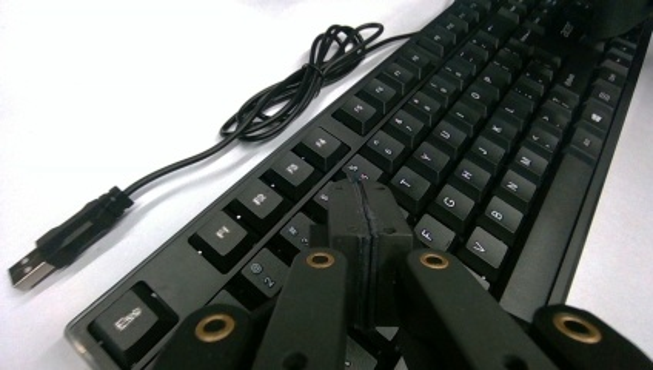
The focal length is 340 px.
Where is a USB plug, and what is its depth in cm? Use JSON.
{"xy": [66, 241], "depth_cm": 12.4}
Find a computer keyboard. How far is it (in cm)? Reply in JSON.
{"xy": [476, 124], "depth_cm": 16.8}
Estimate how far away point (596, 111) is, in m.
0.19
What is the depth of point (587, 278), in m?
0.15
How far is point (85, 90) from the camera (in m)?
0.18
